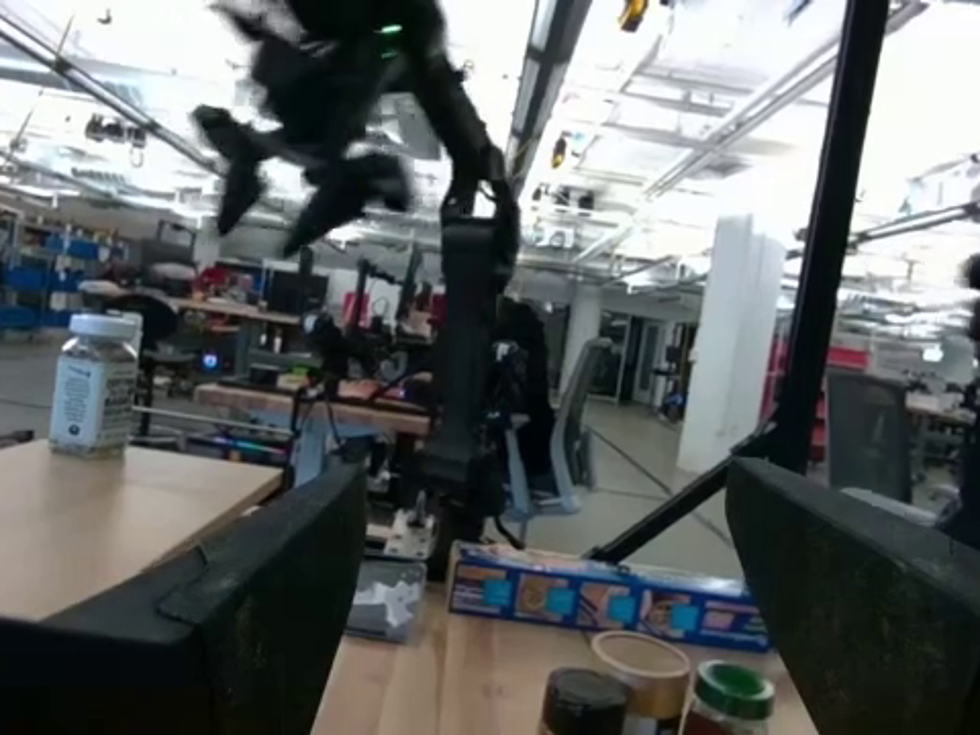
When rendering a z-buffer whose values increase with distance from the camera, which has the smaller value, the jar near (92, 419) or the black lid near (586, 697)? Answer: the black lid
If a depth map placed the jar at the distance where the black lid really is, would the mapped distance for the jar be too high or too low? Answer: too low
In image pixel coordinates, with x growing rightward, does the black lid have a smaller x value than the jar? Answer: no
If you sort the black lid and the jar by x ascending, which is at index 0, the jar or the black lid? Answer: the jar
